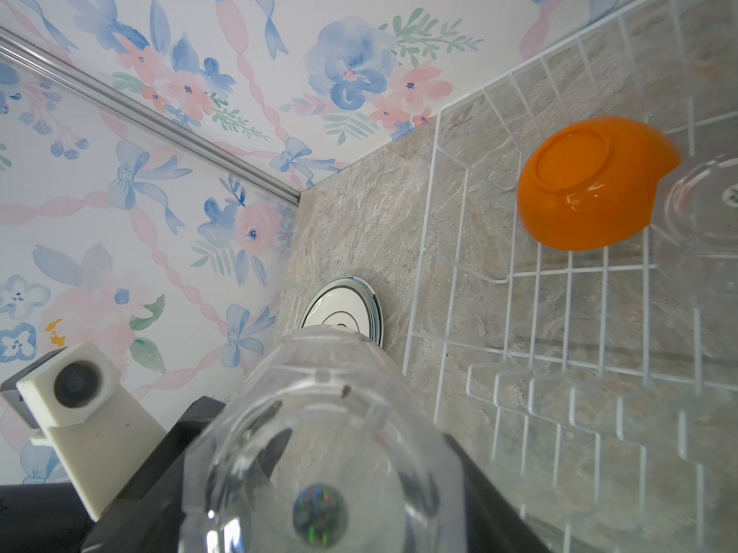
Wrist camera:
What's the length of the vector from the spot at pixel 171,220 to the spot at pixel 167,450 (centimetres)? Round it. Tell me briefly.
Looks like 63 centimetres.
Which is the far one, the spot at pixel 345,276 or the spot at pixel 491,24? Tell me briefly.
My answer is the spot at pixel 345,276.
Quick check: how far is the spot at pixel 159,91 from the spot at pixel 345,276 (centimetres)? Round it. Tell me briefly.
~51 centimetres
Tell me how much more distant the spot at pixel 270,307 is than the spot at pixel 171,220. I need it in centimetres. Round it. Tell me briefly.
The spot at pixel 270,307 is 16 centimetres farther back.
